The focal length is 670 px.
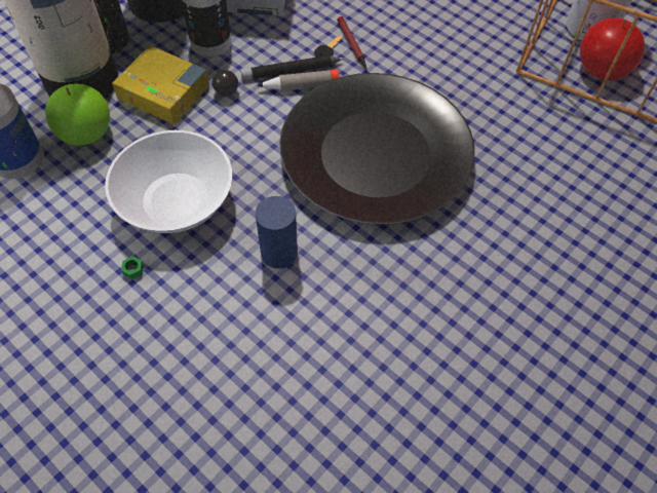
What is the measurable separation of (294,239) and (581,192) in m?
0.331

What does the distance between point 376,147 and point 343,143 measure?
3.8 cm

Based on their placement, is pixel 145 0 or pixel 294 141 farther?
pixel 145 0

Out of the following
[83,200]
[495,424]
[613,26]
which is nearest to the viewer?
[495,424]

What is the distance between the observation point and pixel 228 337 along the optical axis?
0.648 metres

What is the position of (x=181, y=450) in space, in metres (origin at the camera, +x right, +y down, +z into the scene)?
(-0.130, 0.180, 0.591)

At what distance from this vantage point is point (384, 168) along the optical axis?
75.4 cm

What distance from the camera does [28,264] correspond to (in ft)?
2.254

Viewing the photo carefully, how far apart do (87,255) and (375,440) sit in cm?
34.7

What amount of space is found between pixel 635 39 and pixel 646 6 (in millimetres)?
168

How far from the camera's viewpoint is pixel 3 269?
68.4cm

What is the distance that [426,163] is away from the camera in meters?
0.758

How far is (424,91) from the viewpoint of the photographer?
0.795 metres

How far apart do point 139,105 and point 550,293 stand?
511 mm

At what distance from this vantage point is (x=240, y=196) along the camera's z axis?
73.6 cm

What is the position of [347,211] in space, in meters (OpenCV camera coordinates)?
(0.020, -0.037, 0.706)

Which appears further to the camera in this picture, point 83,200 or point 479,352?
point 83,200

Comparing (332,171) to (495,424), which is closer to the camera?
(495,424)

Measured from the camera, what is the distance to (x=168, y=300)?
2.191 feet

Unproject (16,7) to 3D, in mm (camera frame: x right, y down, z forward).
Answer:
(-318, -243, 683)

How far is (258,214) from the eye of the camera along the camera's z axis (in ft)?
2.082

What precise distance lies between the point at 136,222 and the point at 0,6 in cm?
43.3

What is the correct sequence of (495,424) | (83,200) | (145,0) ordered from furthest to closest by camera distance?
(145,0), (83,200), (495,424)
